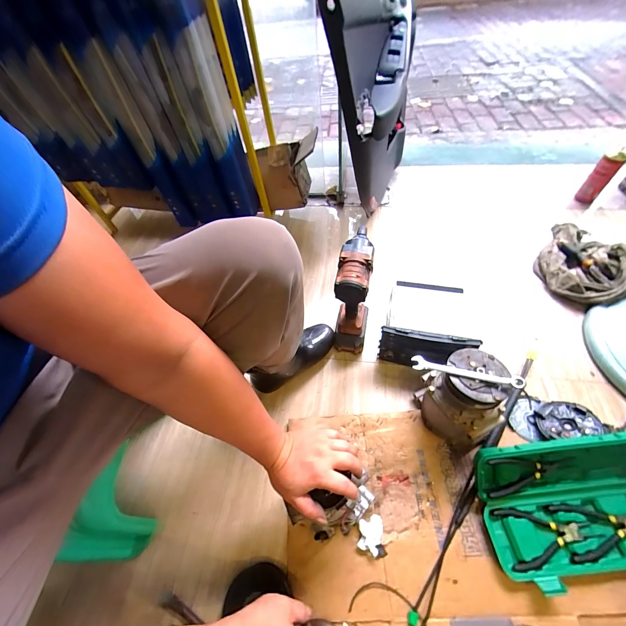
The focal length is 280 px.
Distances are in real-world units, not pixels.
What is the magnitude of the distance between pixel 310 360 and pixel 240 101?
2.185 ft

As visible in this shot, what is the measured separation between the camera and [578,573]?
0.461 metres

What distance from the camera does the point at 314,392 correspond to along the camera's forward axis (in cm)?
70.6

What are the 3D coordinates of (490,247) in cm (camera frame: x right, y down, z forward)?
(62.9, -23.2, 99.2)

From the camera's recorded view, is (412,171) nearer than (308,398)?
No

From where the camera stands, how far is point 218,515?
57.2 cm

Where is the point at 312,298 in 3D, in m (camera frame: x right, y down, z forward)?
(-0.003, -0.047, 0.910)

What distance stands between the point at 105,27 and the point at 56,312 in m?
0.664

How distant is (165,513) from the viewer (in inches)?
23.25

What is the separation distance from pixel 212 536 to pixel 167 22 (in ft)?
3.105

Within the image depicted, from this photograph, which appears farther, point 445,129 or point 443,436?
point 445,129

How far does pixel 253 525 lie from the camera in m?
0.559

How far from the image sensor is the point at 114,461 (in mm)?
470

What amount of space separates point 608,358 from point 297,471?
0.831m

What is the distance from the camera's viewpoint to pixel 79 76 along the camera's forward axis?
58.9cm

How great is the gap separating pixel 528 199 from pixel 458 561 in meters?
1.315

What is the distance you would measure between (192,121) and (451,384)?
81.3 cm

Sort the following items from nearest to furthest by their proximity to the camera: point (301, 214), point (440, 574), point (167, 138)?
point (440, 574) < point (167, 138) < point (301, 214)

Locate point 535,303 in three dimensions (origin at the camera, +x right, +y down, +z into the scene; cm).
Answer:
(63.6, -2.6, 80.3)

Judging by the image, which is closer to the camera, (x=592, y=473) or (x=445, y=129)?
(x=592, y=473)

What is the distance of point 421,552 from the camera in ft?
1.668

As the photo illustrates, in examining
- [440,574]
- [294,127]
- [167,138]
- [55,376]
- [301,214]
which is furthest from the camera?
[294,127]

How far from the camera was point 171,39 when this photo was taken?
1.701ft
